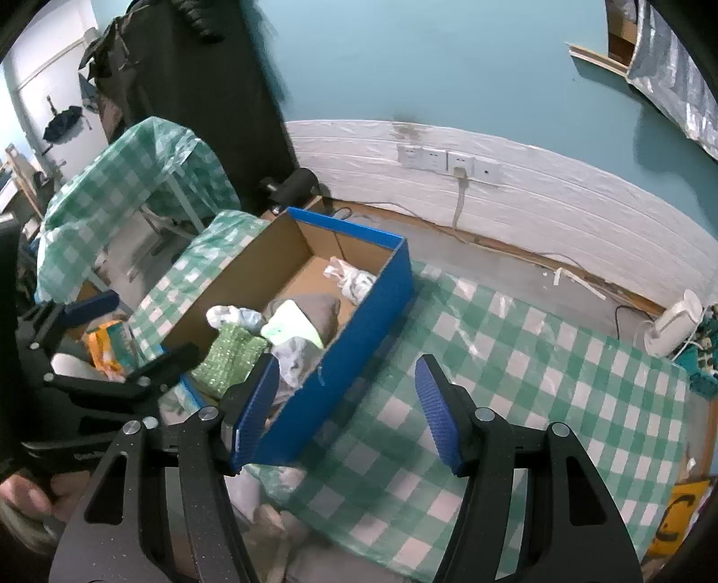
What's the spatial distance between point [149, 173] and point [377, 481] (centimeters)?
About 77.6 centimetres, straight-line.
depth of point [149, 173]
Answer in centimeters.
Somewhere near 51.5 centimetres.
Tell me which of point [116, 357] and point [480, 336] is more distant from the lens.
Point [116, 357], by depth.
